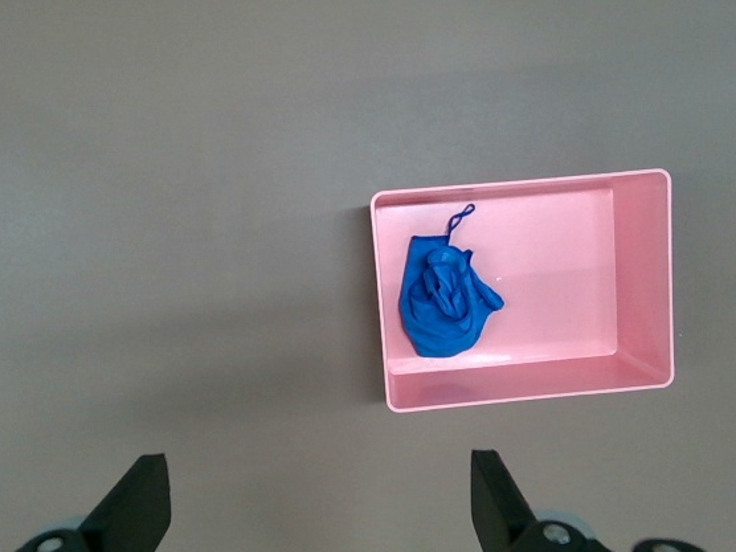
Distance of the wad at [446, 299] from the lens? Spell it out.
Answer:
sixty centimetres
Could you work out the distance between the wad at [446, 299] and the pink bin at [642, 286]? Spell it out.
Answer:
twenty-three centimetres
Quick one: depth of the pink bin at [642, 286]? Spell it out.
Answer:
sixty-one centimetres
